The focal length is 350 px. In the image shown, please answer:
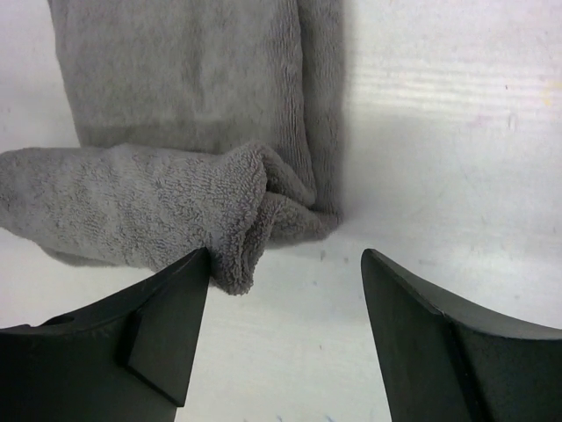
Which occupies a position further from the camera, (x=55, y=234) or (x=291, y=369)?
(x=291, y=369)

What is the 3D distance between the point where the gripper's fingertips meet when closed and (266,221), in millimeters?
18

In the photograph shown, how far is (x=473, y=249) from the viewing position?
195 mm

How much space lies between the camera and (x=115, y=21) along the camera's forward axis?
0.212 m

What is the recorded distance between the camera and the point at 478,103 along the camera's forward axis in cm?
17.6

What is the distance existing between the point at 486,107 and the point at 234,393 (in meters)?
0.263

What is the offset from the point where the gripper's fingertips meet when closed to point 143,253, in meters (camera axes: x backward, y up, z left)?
(-0.019, 0.000, 0.069)

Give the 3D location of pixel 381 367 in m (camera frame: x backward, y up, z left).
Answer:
(-0.120, -0.053, -0.033)

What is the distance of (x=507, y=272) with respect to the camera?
19.3 centimetres

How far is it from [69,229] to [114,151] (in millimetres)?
48

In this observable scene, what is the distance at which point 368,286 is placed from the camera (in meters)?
0.138

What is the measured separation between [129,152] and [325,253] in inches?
5.01

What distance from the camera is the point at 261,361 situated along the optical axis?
0.843 ft

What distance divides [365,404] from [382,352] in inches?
5.94

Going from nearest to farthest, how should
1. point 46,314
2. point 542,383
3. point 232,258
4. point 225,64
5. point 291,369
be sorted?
point 542,383 < point 232,258 < point 225,64 < point 291,369 < point 46,314

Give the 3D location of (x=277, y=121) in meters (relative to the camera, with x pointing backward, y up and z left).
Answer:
(-0.186, 0.051, 0.005)

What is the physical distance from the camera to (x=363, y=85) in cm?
19.0

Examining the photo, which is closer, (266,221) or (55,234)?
(266,221)

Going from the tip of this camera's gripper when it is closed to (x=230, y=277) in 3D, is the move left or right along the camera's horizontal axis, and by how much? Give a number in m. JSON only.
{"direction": "left", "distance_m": 0.023}

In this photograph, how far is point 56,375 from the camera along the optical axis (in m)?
0.055

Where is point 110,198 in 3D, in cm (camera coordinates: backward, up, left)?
(-17.0, 0.9, 8.8)

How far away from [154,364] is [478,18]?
20.2cm

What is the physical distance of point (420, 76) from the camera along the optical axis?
0.181 meters

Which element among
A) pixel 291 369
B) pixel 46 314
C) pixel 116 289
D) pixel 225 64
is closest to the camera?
pixel 225 64

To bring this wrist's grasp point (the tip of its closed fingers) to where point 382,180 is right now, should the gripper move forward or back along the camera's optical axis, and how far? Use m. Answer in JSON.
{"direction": "forward", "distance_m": 0.050}

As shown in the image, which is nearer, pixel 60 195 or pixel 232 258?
pixel 232 258

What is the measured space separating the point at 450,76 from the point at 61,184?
21.1 cm
